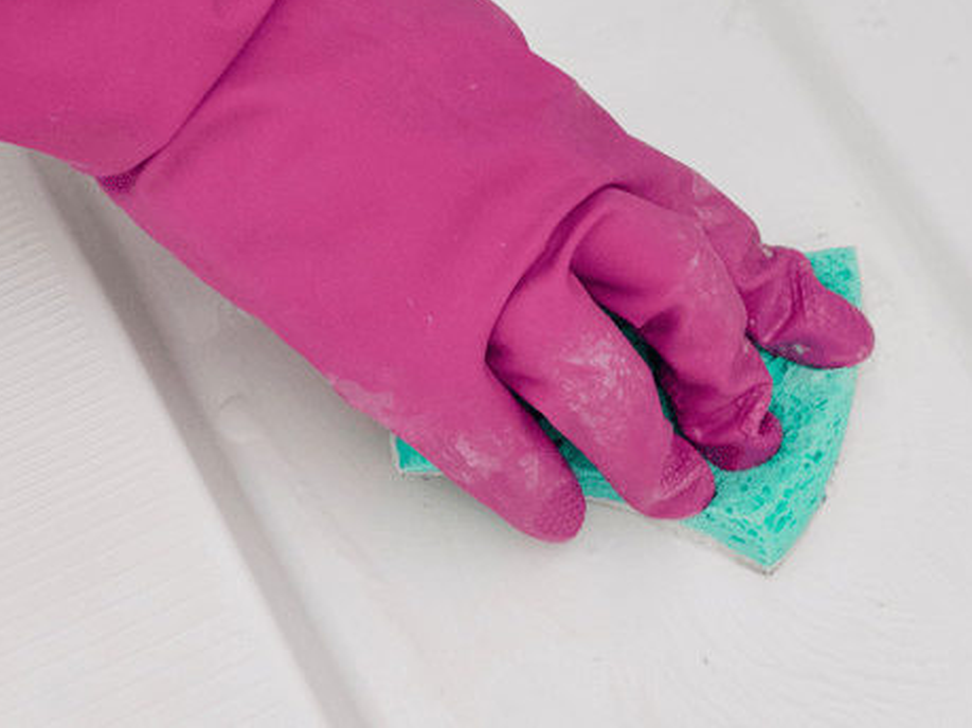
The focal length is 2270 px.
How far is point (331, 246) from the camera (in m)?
0.518
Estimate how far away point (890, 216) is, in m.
0.614
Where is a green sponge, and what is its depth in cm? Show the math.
Position in the image: (769, 485)
Opposite edges: (405, 472), (854, 396)
Size in pixels = sqrt((854 - 405)^2 + (472 - 396)^2) = 455 px
Real size: about 11.3 cm
Depth = focal length * real size / size in pixels = 2270 * 11.3 / 455 = 56.4 cm
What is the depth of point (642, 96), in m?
0.636
